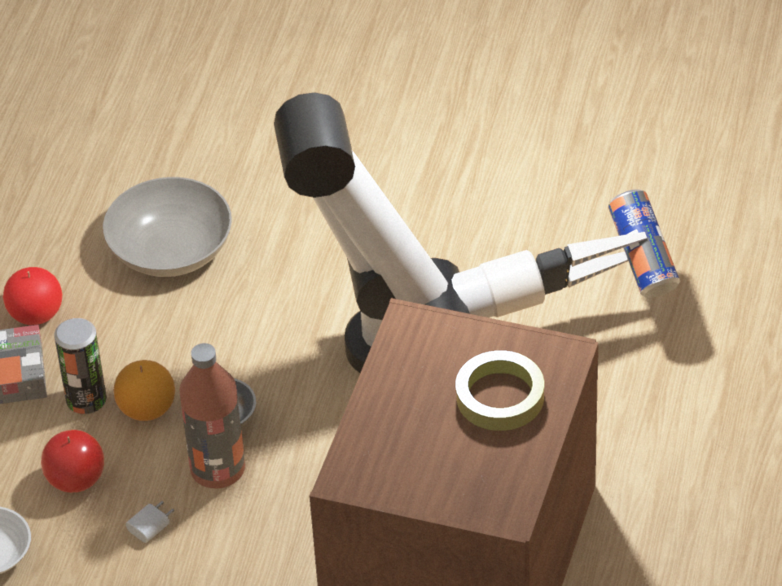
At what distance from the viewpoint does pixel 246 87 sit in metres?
4.298

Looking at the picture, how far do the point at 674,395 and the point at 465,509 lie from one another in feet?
1.797

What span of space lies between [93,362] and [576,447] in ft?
2.146

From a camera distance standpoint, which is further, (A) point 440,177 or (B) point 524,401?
(A) point 440,177

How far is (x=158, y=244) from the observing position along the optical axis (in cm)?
408.8

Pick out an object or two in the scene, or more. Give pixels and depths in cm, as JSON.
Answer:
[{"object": "can", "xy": [648, 251], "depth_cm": 384.5}, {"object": "charger", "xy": [148, 522], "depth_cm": 374.1}]

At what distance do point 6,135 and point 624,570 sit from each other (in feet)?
3.762

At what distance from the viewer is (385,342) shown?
11.795 feet

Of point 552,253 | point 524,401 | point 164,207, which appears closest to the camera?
point 524,401

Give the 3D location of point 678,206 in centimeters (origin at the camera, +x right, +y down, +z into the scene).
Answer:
(39.0, -11.8, 410.6)

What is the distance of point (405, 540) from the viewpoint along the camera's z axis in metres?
3.446

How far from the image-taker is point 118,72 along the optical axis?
433.0cm

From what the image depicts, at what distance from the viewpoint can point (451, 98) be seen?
168.01 inches

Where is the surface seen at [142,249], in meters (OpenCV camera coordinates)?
(-0.335, -0.059, 4.082)

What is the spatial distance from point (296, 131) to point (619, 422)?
58.7 centimetres

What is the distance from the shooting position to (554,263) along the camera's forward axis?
381.4 cm

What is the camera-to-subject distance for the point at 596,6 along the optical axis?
4.388 meters

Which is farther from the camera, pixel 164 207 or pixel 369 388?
pixel 164 207
